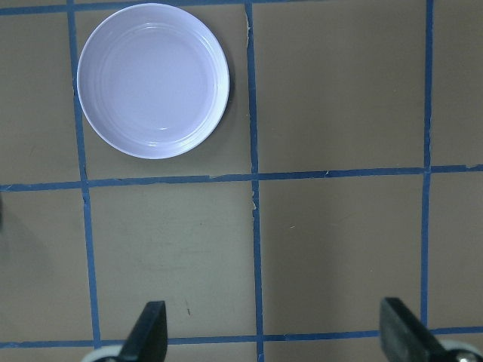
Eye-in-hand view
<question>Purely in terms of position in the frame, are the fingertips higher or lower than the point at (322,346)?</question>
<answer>higher</answer>
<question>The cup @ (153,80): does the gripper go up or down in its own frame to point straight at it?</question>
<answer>up</answer>
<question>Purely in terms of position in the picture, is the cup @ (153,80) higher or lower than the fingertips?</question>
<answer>higher</answer>
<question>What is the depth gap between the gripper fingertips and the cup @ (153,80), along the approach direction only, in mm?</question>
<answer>340 mm</answer>
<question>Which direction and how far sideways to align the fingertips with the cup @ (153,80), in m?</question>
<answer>0.139 m left</answer>
